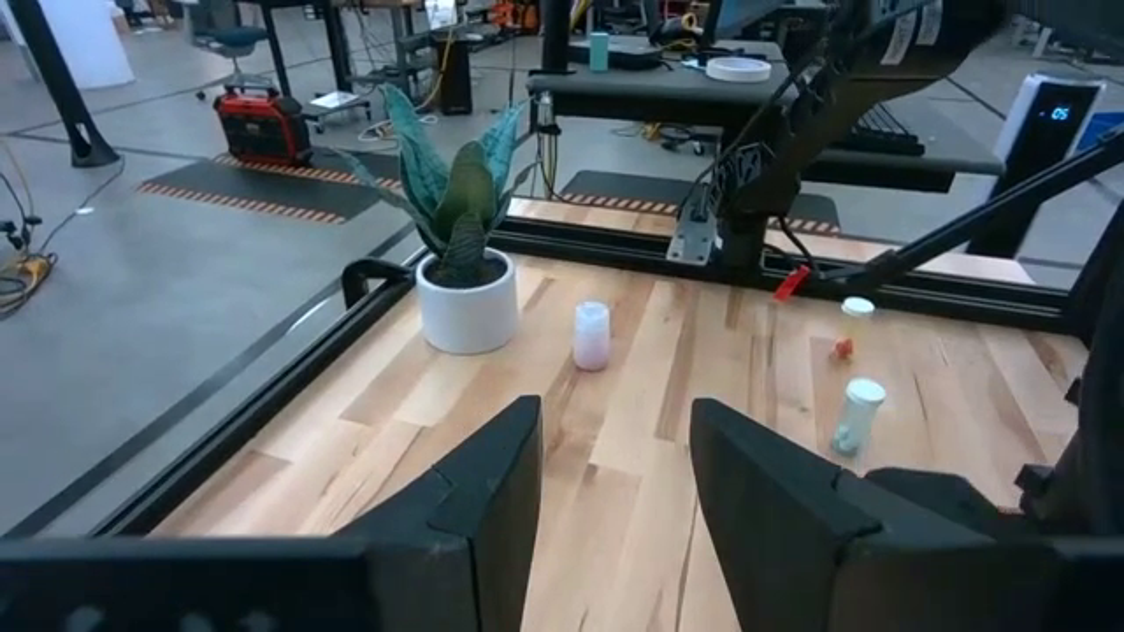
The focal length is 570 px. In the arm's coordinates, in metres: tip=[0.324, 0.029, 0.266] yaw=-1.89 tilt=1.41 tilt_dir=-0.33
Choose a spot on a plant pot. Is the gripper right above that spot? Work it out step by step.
Plant pot: pixel (473, 297)
Spot straight below the gripper: below the picture
Gap right in the picture ≈ -0.092 m
Gap up in the picture ≈ 0.388 m
Picture right, in the arm's axes = (cos(yaw), sin(yaw)) = (cos(-1.89), sin(-1.89)) = (-0.314, -0.949)
Picture up, in the arm's axes = (-sin(yaw), cos(yaw)) = (0.949, -0.314)
Move = gap right · picture right + gap up · picture up = -0.092 · (-0.314, -0.949) + 0.388 · (0.949, -0.314) = (0.397, -0.035) m
New position = tip + move = (0.324, 0.029) + (0.397, -0.035) = (0.721, -0.006) m
Distance to move = √(0.397² + (-0.035)²) = 0.399 m
Lined up (within 0.02 m)? 0.399 ≥ 0.02, so no
